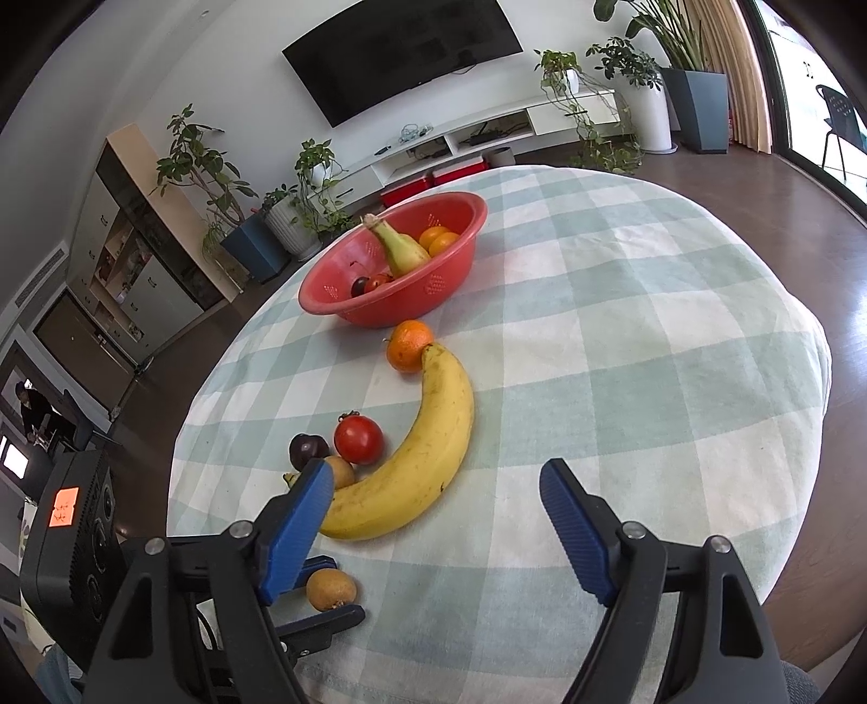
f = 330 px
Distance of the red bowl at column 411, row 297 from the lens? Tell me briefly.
25 cm or so.

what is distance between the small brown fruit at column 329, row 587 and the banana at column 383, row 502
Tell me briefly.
It's about 6 cm.

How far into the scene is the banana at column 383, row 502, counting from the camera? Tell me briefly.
About 15 cm from the camera.

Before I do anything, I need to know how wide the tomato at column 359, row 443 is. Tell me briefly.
My estimate is 3 cm.

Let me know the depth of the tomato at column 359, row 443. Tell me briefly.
Depth: 19 cm.

